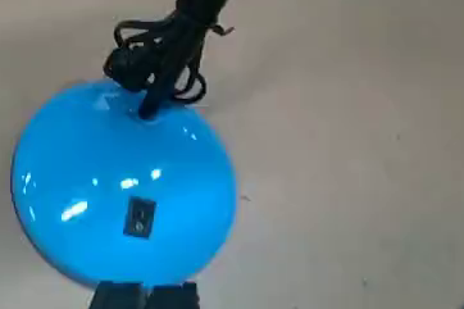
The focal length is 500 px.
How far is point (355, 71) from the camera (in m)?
0.44
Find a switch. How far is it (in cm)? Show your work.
Location: (137, 218)
Opposite edges: (136, 235), (143, 199)
Size in pixels = √((143 − 136)² + (235 − 199)²) = 37 px
Physical size ≈ 2.0 cm
Distance from the camera = focal length × physical size ÷ size in pixels = 500 × 2.0 ÷ 37 = 27.0 cm
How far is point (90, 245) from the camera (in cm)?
27.1
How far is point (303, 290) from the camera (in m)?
0.32
